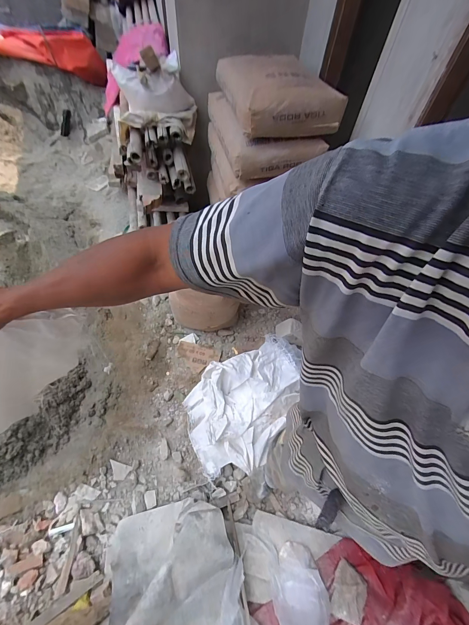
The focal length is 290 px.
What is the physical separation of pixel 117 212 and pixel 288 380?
1.704m

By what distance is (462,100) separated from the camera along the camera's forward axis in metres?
0.786

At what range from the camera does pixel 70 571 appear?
1.004 metres

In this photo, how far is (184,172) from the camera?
1.380 metres

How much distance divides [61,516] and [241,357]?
37.55 inches

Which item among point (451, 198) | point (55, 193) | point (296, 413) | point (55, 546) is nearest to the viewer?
point (451, 198)

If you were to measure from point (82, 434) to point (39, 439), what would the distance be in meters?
0.173

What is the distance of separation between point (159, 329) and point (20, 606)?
1108 millimetres

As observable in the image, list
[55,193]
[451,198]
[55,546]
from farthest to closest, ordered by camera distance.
[55,193]
[55,546]
[451,198]

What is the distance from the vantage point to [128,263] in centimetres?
34.7

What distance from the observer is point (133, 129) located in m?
1.351

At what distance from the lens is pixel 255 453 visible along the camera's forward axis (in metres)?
1.198

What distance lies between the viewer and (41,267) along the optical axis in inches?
67.64

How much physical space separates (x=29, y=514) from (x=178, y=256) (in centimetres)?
141.7

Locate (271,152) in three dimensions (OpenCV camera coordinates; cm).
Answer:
(13.3, -57.1, 103.1)

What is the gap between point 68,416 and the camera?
1.362m

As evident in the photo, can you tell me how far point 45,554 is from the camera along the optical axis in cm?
104.3

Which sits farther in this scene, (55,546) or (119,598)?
(55,546)

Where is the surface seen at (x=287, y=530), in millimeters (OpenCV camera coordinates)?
(191, 790, 1047)

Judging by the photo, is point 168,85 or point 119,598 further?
point 168,85

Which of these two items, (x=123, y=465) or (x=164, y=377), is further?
(x=164, y=377)

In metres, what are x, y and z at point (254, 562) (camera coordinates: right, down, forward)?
(0.067, 0.845, 0.973)

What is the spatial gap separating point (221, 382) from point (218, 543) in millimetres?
557
